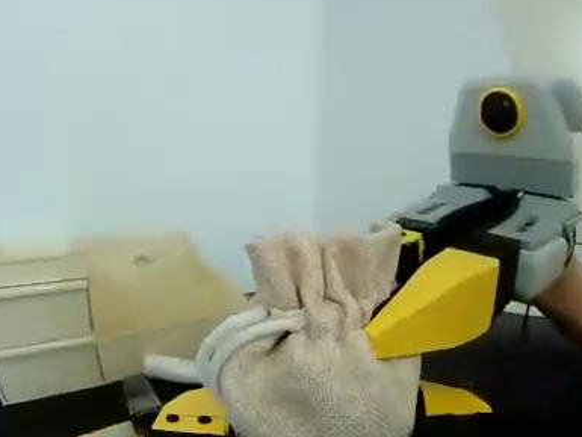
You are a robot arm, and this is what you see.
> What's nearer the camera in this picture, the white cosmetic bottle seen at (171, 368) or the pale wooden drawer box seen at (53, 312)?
the pale wooden drawer box
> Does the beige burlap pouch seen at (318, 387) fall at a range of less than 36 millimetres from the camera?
no
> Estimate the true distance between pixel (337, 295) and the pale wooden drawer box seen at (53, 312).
roughly 299 millimetres
